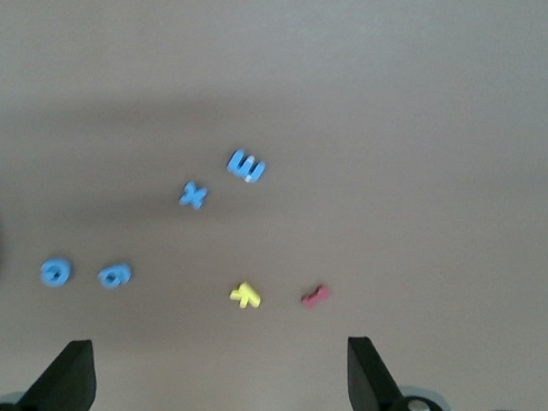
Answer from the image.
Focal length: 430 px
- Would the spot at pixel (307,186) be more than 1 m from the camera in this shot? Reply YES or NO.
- NO.
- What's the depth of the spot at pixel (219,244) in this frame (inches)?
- Approx. 19.9 in.
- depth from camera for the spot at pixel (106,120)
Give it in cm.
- Approx. 45.3 cm.
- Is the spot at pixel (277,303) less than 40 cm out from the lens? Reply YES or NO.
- NO.
